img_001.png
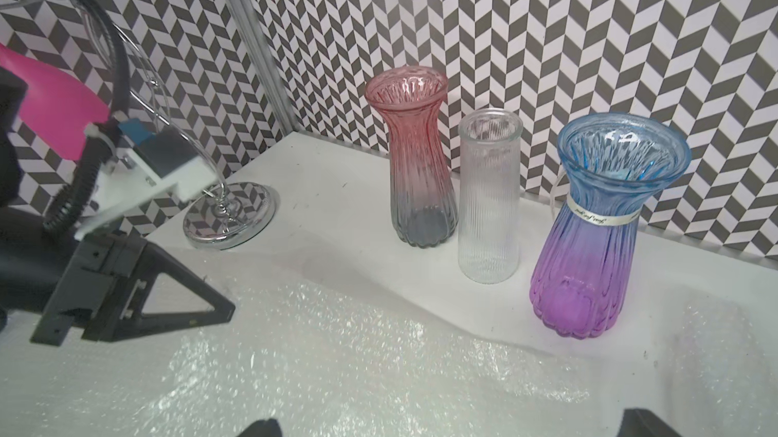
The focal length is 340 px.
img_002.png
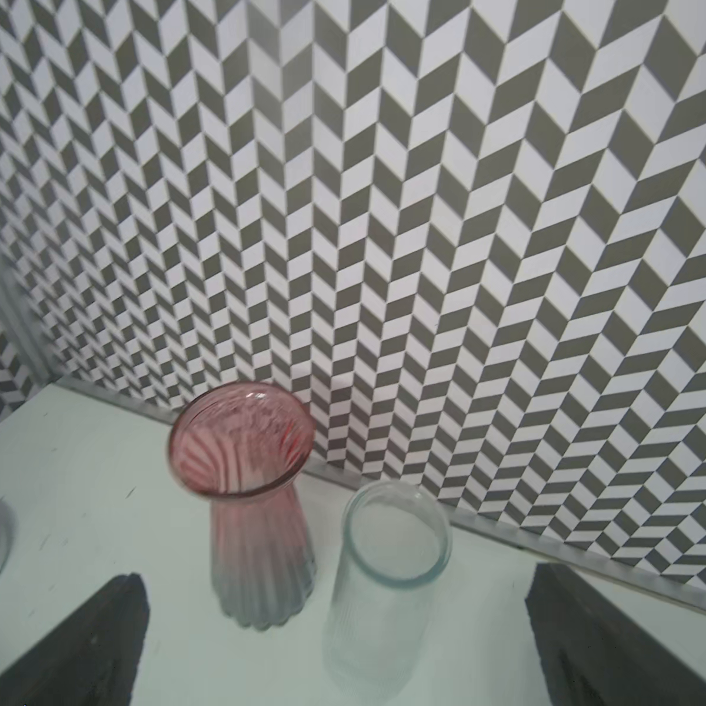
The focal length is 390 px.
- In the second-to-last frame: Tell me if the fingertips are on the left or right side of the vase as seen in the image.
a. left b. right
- a. left
